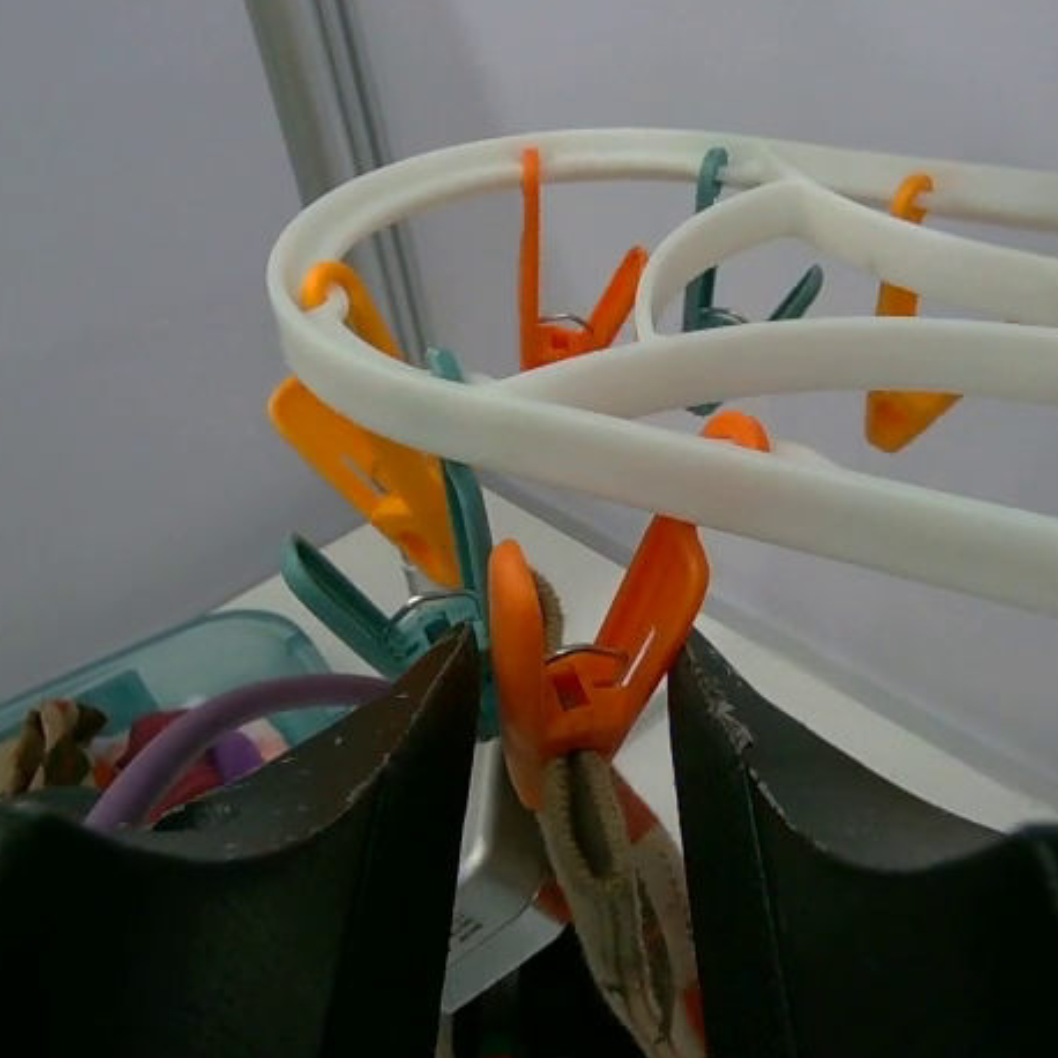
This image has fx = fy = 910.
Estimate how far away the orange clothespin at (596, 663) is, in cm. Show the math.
Physical size ≈ 2.7 cm
Edges: (496, 677), (675, 653)
Size in pixels = sqrt((675 - 496)^2 + (677 - 653)^2) = 181 px
Depth = focal length * physical size / size in pixels = 910 * 2.7 / 181 = 13.6 cm
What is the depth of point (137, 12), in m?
0.704
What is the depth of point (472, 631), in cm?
13.9
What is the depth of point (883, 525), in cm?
10.8
